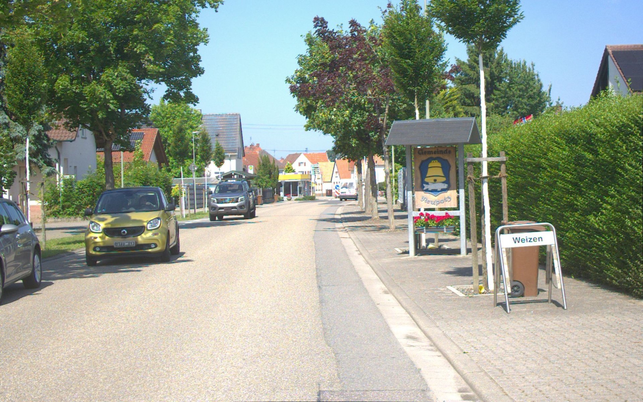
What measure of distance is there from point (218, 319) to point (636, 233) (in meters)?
5.02

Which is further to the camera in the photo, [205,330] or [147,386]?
[205,330]

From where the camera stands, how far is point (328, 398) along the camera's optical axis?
8.27 metres

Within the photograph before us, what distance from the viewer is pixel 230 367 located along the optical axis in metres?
9.56

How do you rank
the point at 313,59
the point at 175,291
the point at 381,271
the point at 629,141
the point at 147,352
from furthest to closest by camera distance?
the point at 313,59 > the point at 381,271 > the point at 175,291 > the point at 629,141 > the point at 147,352

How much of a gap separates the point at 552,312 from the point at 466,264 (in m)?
7.22

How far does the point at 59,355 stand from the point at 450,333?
3.86m

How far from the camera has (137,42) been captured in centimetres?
4084

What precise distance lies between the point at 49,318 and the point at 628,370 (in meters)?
7.24

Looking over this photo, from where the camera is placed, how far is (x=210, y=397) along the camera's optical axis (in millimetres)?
8193

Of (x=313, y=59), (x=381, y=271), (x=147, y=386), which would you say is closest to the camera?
(x=147, y=386)

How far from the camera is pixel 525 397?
802 centimetres

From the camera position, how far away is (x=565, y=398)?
8.00 meters

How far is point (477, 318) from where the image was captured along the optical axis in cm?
1265

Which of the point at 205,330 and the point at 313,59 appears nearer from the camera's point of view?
the point at 205,330

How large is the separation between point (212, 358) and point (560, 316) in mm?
4273

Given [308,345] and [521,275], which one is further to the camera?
[521,275]

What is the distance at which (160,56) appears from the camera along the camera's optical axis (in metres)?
39.1

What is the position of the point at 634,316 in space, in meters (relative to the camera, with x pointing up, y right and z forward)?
(-1.26, 3.33, 12.14)

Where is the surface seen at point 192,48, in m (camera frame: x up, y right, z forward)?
(5.49, -4.72, 42.74)

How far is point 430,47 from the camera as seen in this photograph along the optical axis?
2481 cm

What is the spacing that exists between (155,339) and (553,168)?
8.84 meters

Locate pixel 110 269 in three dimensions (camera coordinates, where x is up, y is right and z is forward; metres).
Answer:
(-1.35, -3.90, 21.34)
